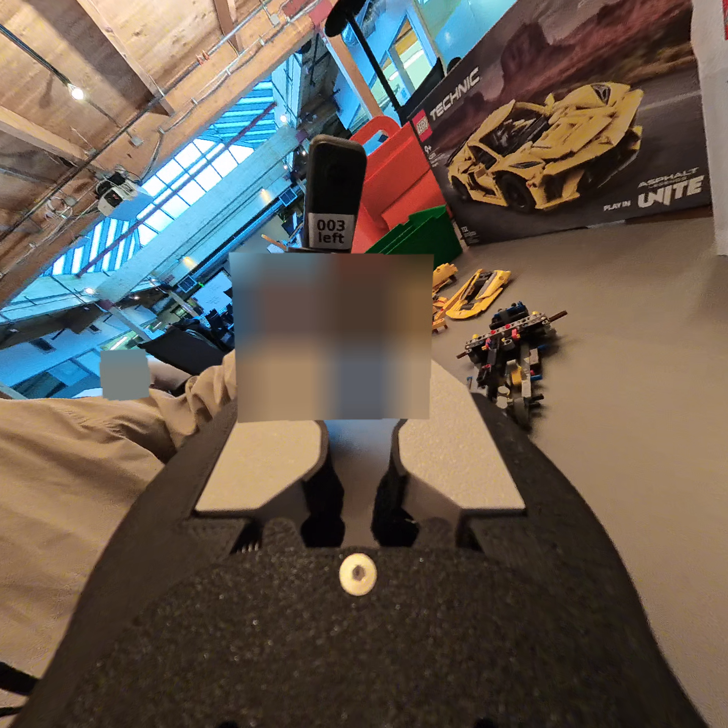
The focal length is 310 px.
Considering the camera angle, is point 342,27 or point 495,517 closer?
point 495,517

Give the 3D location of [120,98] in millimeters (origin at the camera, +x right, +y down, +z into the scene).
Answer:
(-2860, -3109, 3580)

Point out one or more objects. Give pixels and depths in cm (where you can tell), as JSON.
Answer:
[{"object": "yellow-car box", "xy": [571, 138], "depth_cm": 36.1}, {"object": "part-built chassis", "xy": [508, 354]}]

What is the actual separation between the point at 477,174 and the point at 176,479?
1.951 ft

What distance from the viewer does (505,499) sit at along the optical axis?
0.065 m

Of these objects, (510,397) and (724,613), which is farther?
(510,397)

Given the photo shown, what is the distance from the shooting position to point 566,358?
0.281 metres

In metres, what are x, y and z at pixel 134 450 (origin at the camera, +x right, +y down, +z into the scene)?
(-0.274, 0.104, 0.365)

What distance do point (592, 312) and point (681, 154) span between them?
0.563 feet

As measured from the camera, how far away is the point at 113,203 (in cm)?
381.4

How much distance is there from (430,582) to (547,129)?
50.5cm

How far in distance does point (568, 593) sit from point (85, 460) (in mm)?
433

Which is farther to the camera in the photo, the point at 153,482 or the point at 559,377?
the point at 559,377

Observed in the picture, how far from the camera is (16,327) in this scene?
486.8cm

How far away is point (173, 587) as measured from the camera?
48 mm

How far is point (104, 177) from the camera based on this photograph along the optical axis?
3.880 metres

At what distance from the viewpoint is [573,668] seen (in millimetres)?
40

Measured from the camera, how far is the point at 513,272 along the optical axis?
459mm
